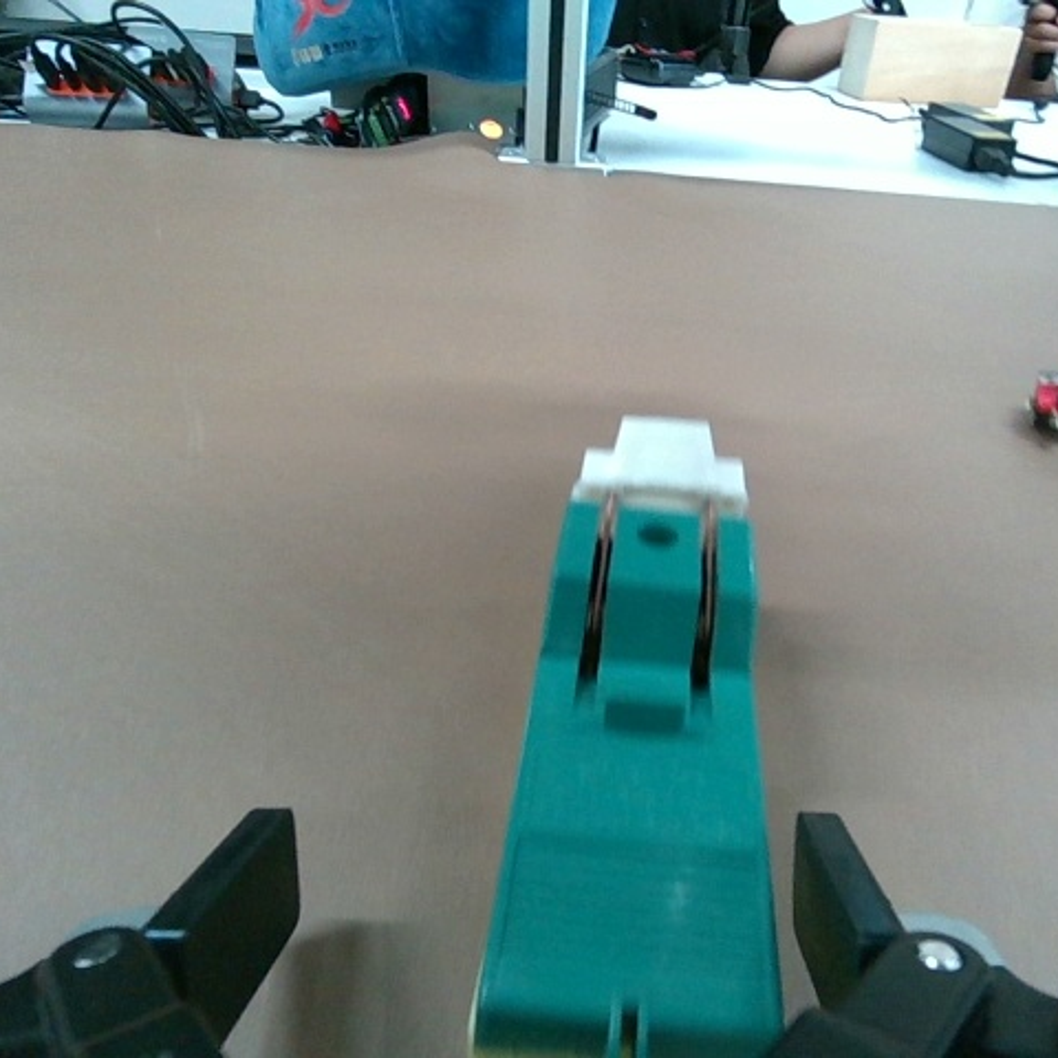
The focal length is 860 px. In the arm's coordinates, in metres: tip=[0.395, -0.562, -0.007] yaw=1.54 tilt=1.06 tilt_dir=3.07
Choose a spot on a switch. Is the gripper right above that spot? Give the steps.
Switch: at (638, 818)
Spot straight below the gripper: (546, 861)
Gap right in the picture ≈ 0.014 m
Gap up in the picture ≈ -0.012 m, ignoring height (the point only appears above the landing spot because of the viewpoint)
Picture right, in the arm's axes = (cos(yaw), sin(yaw)) = (cos(1.54), sin(1.54)) = (0.031, 1.000)
Picture up, in the arm's axes = (-sin(yaw), cos(yaw)) = (-1.000, 0.031)
Move = gap right × picture right + gap up × picture up = 0.014 × (0.031, 1.000) + (-0.012) × (-1.000, 0.031) = (0.012, 0.014) m
Target = tip + move = (0.395, -0.562) + (0.012, 0.014) = (0.407, -0.548) m
Length of the move = √(0.012² + 0.014²) = 0.018 m
Lined up (within 0.02 m)? 0.018 < 0.02, so yes
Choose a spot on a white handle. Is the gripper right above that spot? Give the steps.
White handle: at (660, 459)
Spot straight below the gripper: (546, 861)
Gap right in the picture ≈ 0.022 m
Gap up in the picture ≈ 0.075 m
Picture right, in the arm's axes = (cos(yaw), sin(yaw)) = (cos(1.54), sin(1.54)) = (0.031, 1.000)
Picture up, in the arm's axes = (-sin(yaw), cos(yaw)) = (-1.000, 0.031)
Move = gap right × picture right + gap up × picture up = 0.022 × (0.031, 1.000) + 0.075 × (-1.000, 0.031) = (-0.074, 0.024) m
Target = tip + move = (0.395, -0.562) + (-0.074, 0.024) = (0.321, -0.538) m
Length of the move = √((-0.074)² + 0.024²) = 0.078 m
Lined up (within 0.02 m)? 0.078 ≥ 0.02, so no
